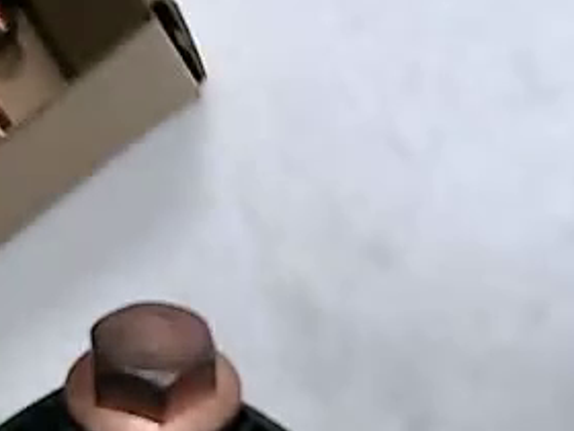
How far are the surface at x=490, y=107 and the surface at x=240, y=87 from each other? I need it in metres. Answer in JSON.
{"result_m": 0.06}
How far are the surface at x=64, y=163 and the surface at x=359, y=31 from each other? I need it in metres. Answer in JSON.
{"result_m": 0.08}
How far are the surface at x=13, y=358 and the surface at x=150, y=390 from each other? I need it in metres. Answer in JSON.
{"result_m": 0.13}
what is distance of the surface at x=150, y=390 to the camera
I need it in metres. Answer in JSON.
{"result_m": 0.11}
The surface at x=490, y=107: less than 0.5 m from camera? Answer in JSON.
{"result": true}
